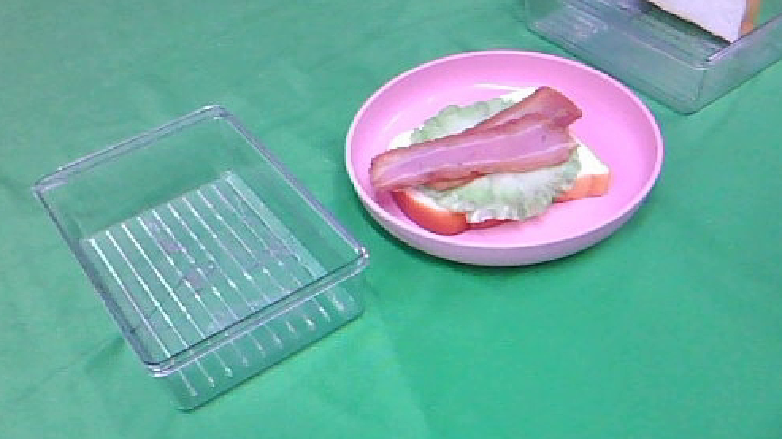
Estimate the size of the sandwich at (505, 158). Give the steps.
Real span ≈ 14.1 cm
Edges: (375, 188), (581, 141)
Span in the image = sqrt((581 - 375)^2 + (188 - 141)^2) = 211 px
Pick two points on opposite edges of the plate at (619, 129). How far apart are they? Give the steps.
Real span ≈ 20.6 cm
Edges: (346, 158), (662, 158)
Span in the image = 662 - 346 = 316 px
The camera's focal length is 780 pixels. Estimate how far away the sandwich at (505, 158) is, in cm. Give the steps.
Distance from the camera = focal length * real span / span in the image = 780 * 14.1 / 211 = 52.1 cm
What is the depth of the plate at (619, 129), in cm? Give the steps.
Distance from the camera = focal length * real span / span in the image = 780 * 20.6 / 316 = 50.8 cm
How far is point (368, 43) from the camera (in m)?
0.669
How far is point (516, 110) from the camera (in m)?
0.538
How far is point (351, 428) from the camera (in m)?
0.419
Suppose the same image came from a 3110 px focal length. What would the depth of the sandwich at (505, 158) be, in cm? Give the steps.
Distance from the camera = focal length * real span / span in the image = 3110 * 14.1 / 211 = 207.8 cm
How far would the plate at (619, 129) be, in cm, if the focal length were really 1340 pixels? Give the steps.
Distance from the camera = focal length * real span / span in the image = 1340 * 20.6 / 316 = 87.4 cm
